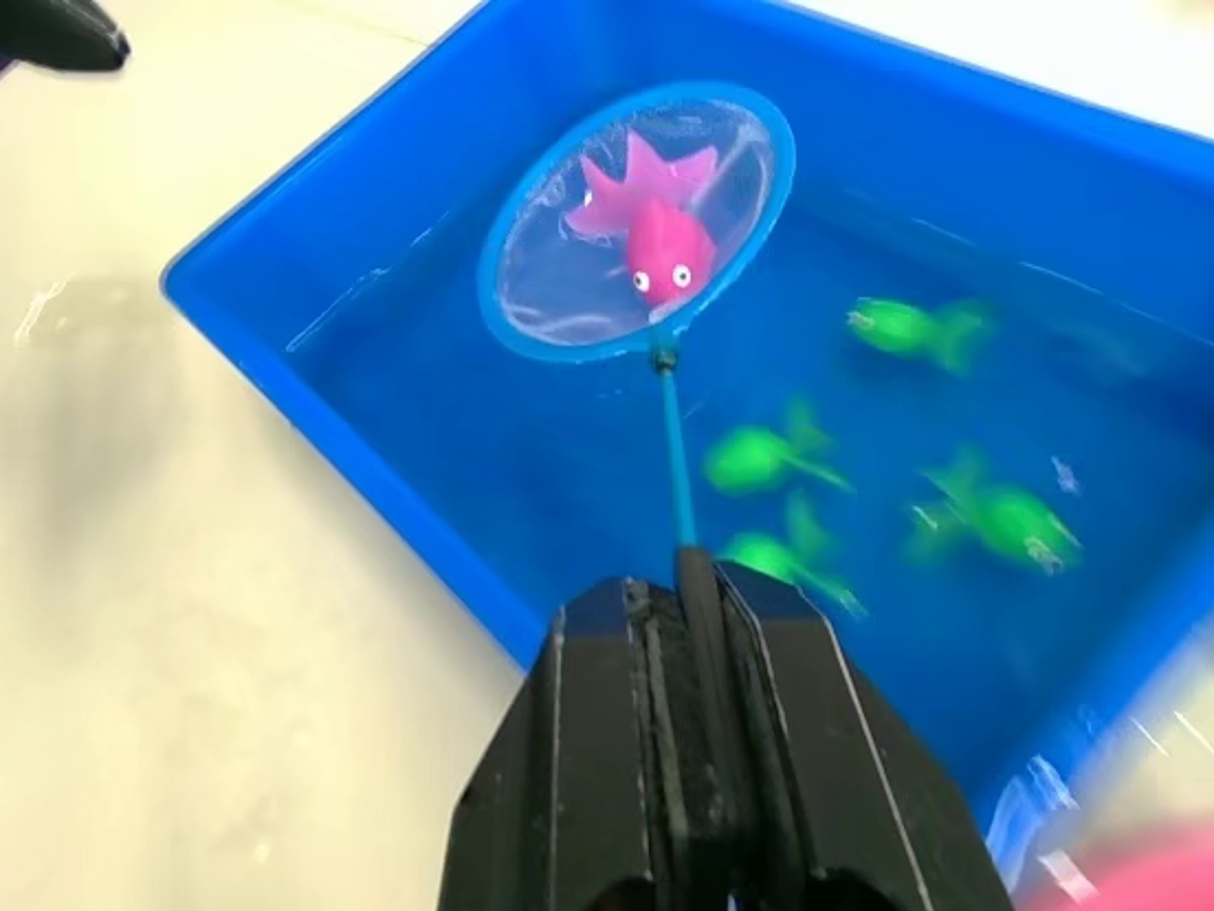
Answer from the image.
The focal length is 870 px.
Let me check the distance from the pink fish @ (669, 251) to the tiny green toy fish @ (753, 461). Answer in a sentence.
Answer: I get 0.073m.
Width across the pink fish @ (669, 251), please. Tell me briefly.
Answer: About 0.018m.
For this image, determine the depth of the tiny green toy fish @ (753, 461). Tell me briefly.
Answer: Depth: 0.240m.
